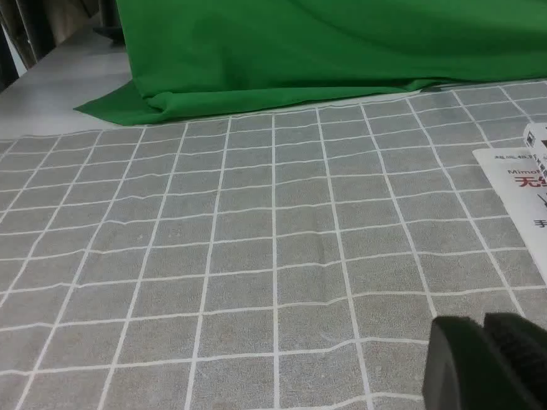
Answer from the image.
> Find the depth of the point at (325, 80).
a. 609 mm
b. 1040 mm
a
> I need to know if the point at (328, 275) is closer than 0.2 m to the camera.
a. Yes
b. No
b
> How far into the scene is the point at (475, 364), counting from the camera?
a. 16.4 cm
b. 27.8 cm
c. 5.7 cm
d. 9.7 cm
d
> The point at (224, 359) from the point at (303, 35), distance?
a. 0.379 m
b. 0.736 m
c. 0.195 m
a
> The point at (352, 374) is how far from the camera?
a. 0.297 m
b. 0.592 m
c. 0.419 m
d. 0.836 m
a
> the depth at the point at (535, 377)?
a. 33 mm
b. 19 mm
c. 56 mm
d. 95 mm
d
